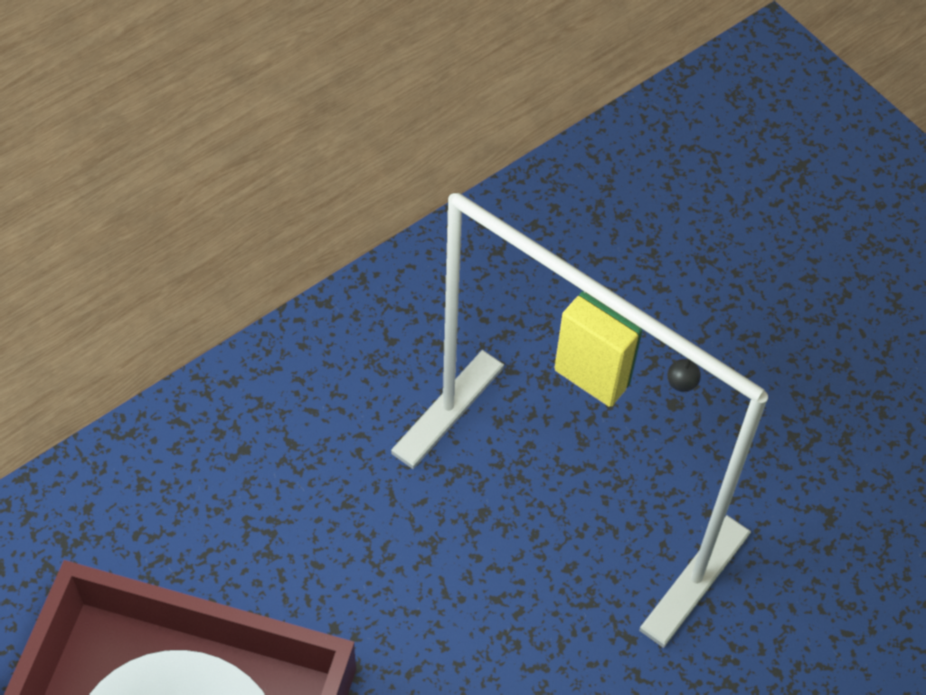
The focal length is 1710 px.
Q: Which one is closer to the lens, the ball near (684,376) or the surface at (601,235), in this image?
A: The ball near (684,376)
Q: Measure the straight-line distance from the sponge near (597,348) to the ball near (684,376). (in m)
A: 0.08 m
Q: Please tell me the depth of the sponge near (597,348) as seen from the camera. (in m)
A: 1.50 m
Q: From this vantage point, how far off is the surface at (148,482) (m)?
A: 1.82 m
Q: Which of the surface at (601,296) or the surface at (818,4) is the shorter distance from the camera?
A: The surface at (601,296)
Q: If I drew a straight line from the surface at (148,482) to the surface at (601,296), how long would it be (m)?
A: 0.59 m
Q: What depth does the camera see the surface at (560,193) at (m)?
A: 2.03 m
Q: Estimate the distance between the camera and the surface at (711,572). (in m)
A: 1.77 m
